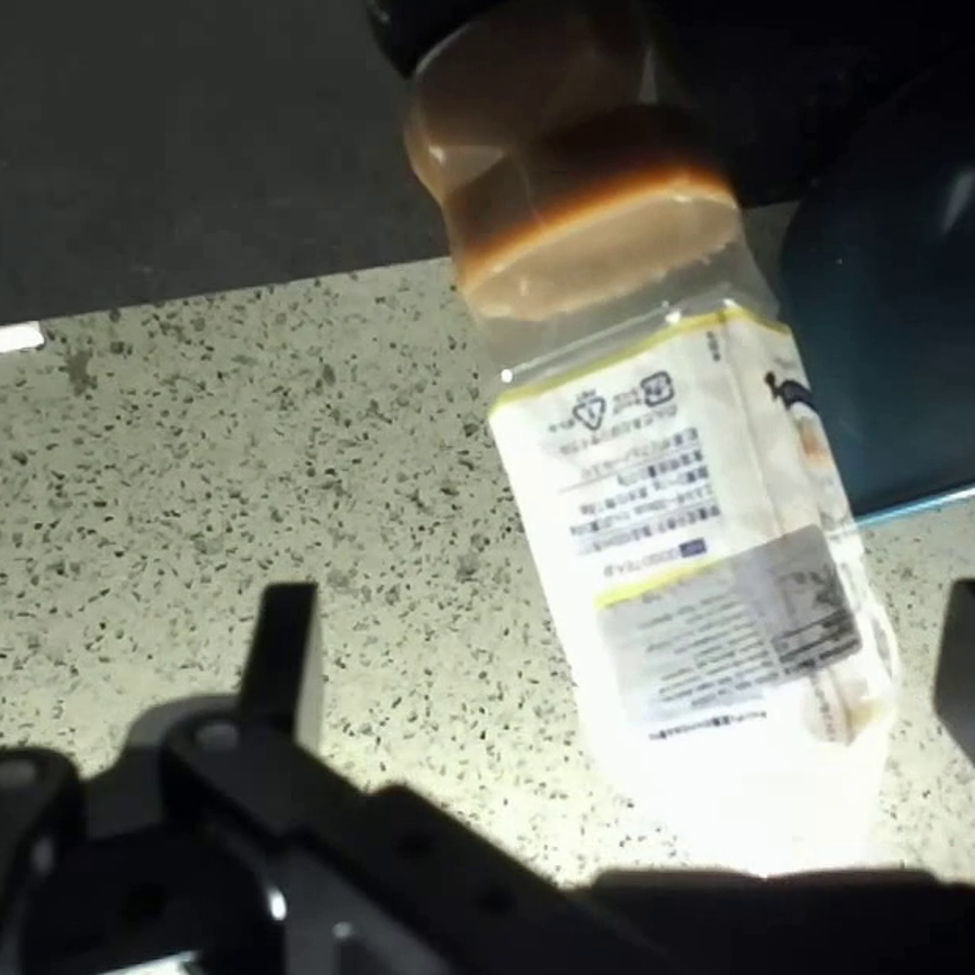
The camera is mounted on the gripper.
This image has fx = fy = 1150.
<question>how wide the bottle label is?
(a) 20 mm (b) 59 mm (c) 103 mm (d) 34 mm</question>
<answer>b</answer>
<question>Estimate the camera's range to the bottle label.
(a) 353 mm (b) 901 mm (c) 564 mm (d) 221 mm</question>
<answer>d</answer>
